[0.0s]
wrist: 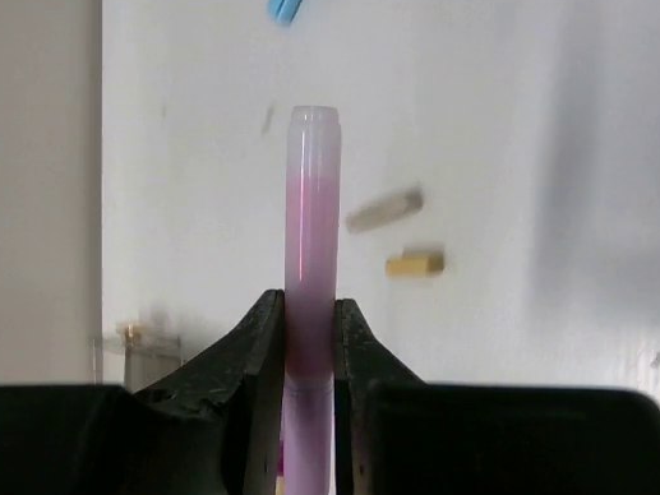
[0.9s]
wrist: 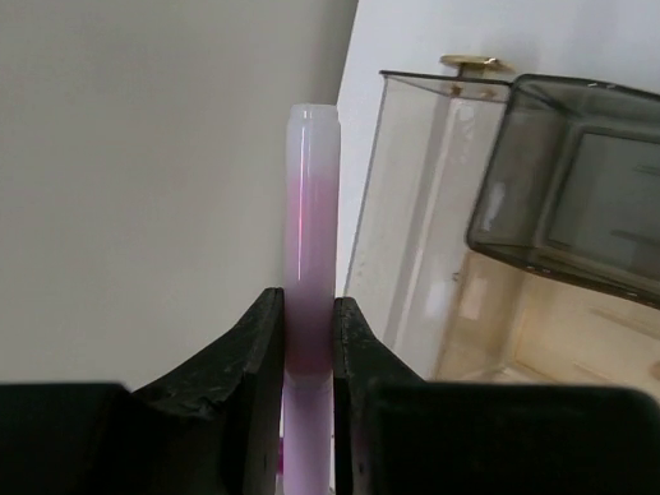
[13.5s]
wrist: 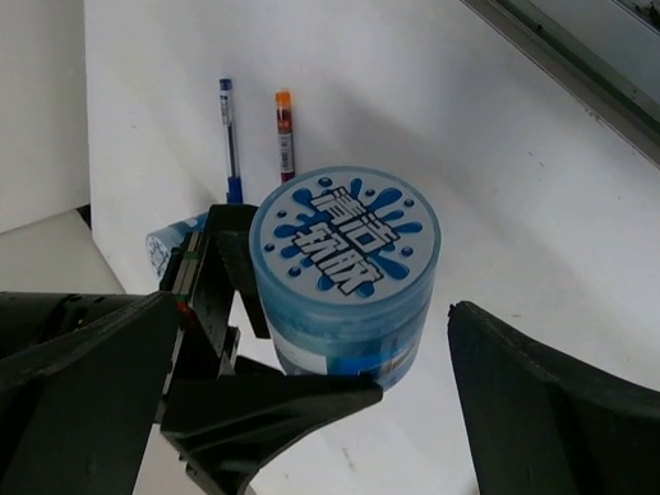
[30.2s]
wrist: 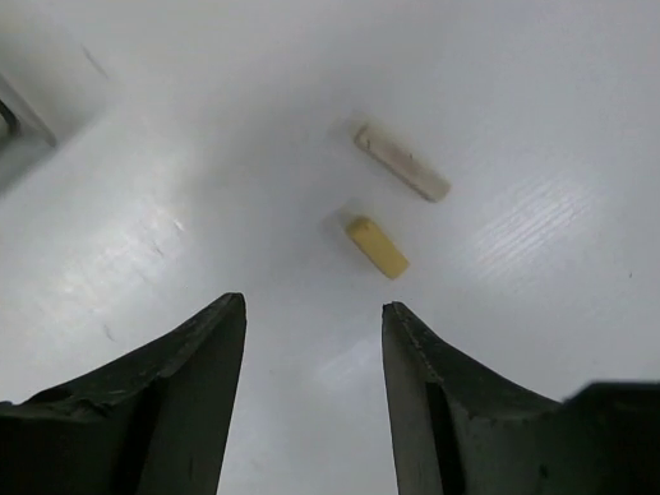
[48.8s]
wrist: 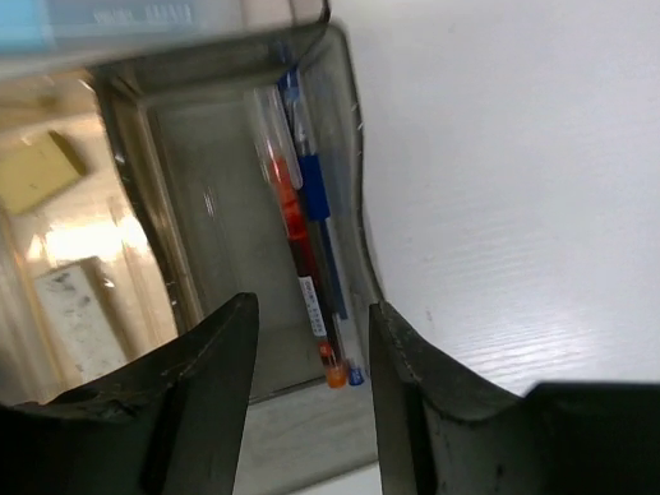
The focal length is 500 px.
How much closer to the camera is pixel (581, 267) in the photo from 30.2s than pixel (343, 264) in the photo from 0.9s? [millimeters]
90
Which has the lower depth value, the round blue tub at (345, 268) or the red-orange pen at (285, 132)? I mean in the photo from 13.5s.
round blue tub
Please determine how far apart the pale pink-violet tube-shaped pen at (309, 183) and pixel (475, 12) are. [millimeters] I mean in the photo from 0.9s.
239
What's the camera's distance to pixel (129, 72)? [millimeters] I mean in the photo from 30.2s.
241
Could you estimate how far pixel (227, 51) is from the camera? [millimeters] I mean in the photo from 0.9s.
342
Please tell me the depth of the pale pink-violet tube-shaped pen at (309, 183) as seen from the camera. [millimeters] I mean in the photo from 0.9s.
126
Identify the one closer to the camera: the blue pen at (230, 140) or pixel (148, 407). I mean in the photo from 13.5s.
pixel (148, 407)
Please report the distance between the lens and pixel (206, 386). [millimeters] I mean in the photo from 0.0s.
81
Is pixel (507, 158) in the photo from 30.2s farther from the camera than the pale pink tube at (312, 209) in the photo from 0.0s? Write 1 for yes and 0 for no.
1
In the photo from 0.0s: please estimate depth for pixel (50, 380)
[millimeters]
629
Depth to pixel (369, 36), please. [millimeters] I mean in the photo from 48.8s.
224
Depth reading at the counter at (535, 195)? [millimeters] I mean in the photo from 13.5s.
248
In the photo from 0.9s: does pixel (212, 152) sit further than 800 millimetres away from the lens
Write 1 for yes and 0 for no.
0
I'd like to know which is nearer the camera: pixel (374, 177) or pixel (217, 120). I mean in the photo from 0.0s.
pixel (374, 177)
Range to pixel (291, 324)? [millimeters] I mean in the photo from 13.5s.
159
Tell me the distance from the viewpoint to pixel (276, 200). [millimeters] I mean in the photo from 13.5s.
172
